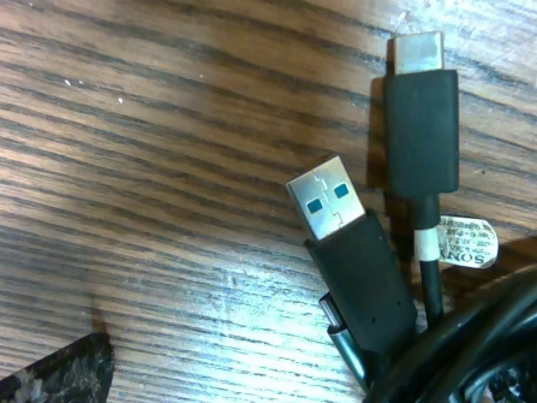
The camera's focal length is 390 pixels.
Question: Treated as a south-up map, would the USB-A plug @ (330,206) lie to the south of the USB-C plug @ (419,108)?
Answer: no

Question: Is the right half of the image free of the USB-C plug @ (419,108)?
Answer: no

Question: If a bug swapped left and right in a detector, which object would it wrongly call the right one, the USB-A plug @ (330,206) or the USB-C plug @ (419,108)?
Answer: the USB-A plug

